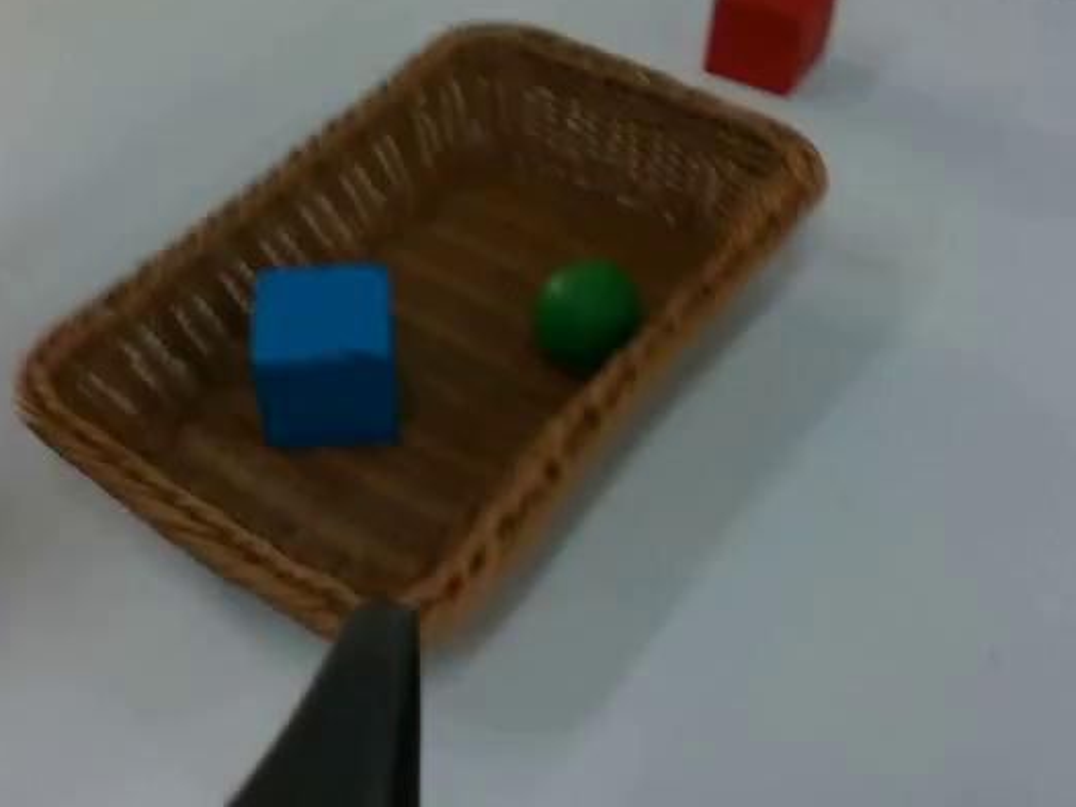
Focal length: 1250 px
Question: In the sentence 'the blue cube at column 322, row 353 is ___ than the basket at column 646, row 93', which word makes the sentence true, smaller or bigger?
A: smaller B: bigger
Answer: A

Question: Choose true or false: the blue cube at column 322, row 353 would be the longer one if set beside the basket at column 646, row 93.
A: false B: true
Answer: A

